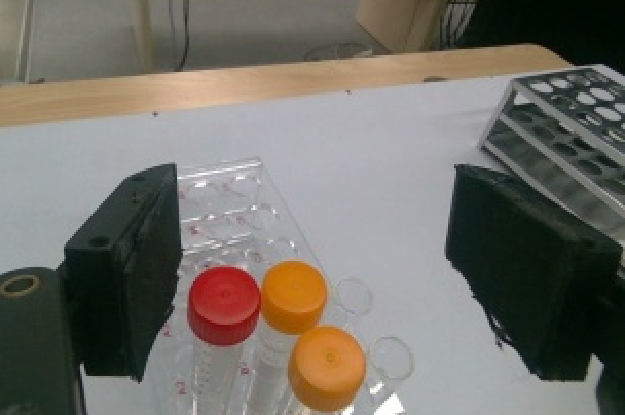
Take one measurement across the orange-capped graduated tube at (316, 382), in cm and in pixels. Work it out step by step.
True span ≈ 1.9 cm
Edges: (288, 377), (356, 391)
Span in pixels = √((356 - 288)² + (391 - 377)²) = 69 px
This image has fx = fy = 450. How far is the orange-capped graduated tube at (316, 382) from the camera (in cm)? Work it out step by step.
Distance from the camera = focal length · true span / span in pixels = 450 · 1.9 / 69 = 12.4 cm
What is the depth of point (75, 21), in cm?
201.5
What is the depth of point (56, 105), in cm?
42.6
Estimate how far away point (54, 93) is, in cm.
43.9
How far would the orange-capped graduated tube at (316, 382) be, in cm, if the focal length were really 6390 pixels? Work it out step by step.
Distance from the camera = focal length · true span / span in pixels = 6390 · 1.9 / 69 = 176.0 cm
